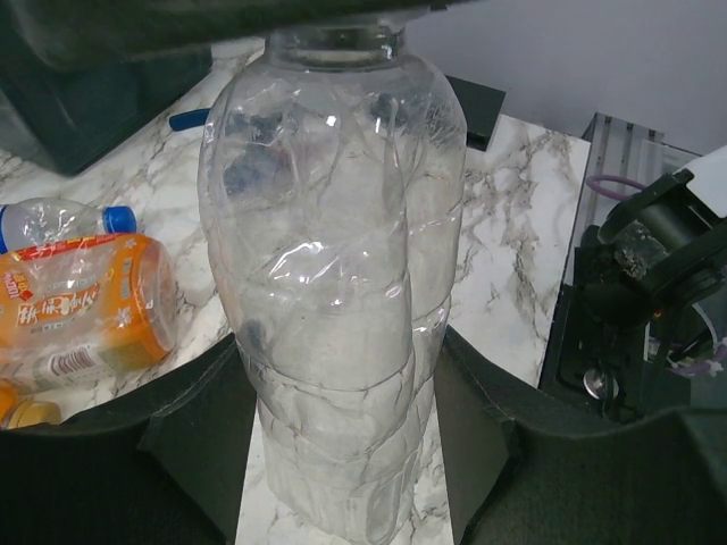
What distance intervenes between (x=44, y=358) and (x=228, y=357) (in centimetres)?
29.0

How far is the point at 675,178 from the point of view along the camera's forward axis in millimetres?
317

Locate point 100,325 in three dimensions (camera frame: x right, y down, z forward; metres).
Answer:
(-0.194, 0.034, 0.321)

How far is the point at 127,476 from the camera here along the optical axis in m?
0.063

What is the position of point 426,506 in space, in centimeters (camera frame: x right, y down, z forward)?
(4.4, 17.1, 33.0)

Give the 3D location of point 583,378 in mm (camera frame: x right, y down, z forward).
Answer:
(191, 89, 391)

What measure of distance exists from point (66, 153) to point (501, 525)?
53.7cm

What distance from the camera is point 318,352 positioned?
0.111 meters

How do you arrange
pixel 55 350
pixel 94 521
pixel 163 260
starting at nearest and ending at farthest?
pixel 94 521, pixel 55 350, pixel 163 260

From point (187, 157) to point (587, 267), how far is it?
0.448 m

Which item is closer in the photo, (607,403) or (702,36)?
(607,403)

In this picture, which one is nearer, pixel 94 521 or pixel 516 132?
pixel 94 521

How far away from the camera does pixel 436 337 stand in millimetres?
133

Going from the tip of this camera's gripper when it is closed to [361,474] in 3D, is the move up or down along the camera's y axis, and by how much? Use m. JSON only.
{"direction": "down", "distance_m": 0.042}

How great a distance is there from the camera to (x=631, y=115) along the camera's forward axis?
58.4 centimetres

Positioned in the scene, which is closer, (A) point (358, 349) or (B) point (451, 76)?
(A) point (358, 349)

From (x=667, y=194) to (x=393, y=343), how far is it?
304mm

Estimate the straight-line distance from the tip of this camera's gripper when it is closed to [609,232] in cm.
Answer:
28.9

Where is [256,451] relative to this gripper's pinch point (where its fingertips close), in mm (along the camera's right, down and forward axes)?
(-79, 115, 193)

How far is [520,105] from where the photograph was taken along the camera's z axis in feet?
2.061

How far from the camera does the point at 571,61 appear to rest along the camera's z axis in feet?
1.841

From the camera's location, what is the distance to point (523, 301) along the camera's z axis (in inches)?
17.25

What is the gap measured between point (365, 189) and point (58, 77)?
1.469 feet

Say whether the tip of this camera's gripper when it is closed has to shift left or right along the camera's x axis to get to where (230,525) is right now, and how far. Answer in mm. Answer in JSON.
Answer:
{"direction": "left", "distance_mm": 28}

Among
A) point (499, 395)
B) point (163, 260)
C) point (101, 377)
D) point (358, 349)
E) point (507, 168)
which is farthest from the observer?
point (507, 168)

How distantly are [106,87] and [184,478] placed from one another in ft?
1.643

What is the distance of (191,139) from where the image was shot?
0.529 meters
